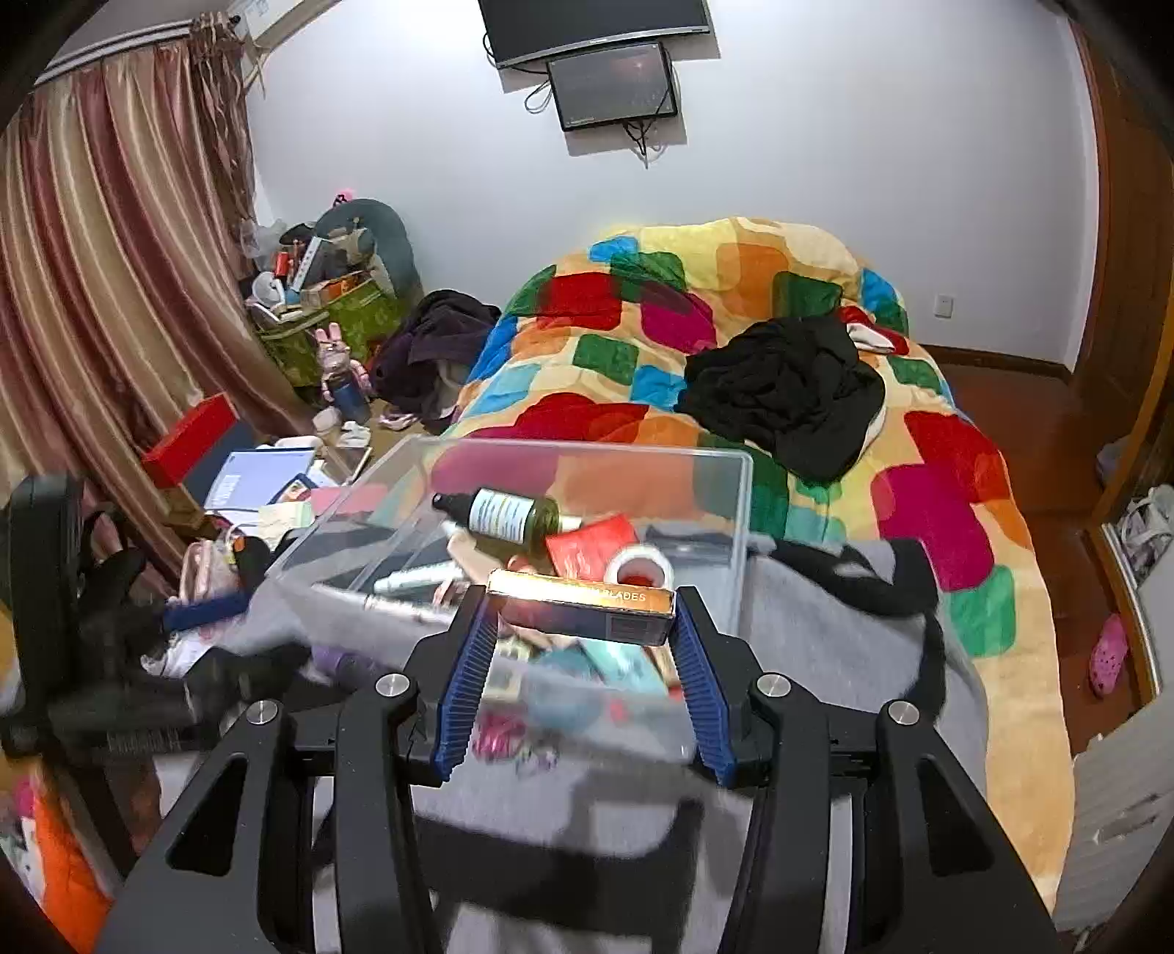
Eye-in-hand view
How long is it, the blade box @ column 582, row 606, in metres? approx. 0.046 metres
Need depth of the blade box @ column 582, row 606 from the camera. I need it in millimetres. approx. 110 millimetres
